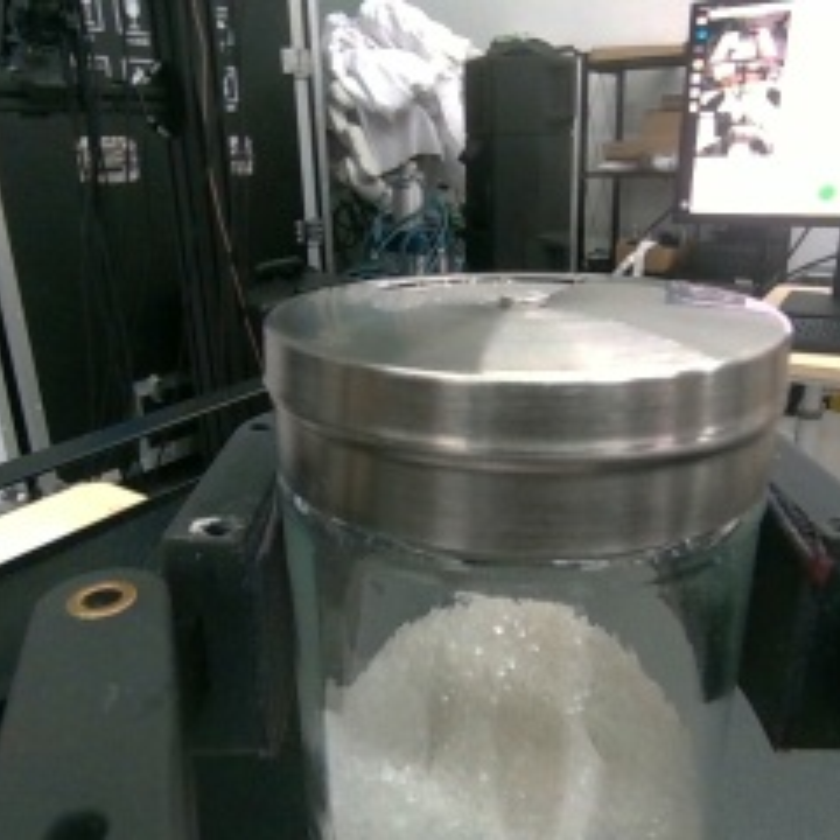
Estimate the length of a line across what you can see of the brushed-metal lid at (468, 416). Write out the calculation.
Real size ~ 4.6 cm
Edge pixels: (278, 416), (778, 416)
Size in pixels = 778 - 278 = 500 px
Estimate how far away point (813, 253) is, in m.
2.347
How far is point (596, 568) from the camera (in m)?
0.065
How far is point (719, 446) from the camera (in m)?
0.065
